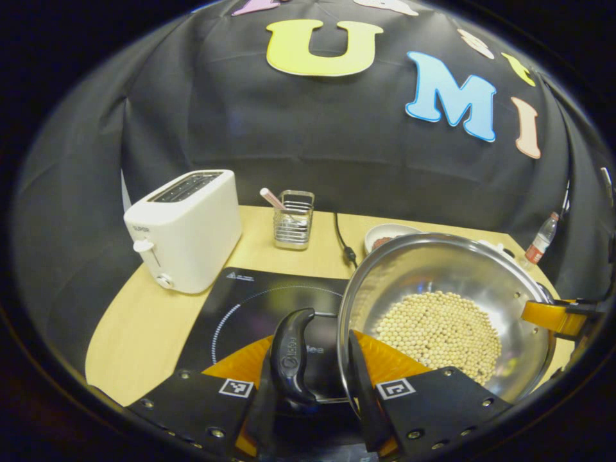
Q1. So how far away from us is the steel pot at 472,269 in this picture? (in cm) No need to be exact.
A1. 20 cm

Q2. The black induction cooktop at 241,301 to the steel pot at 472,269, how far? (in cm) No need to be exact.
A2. 32 cm

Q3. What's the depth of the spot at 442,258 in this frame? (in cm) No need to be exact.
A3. 21 cm

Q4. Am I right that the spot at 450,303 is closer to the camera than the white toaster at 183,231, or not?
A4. yes

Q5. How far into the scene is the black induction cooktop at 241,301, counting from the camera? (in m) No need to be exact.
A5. 0.26 m

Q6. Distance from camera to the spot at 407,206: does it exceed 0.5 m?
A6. yes

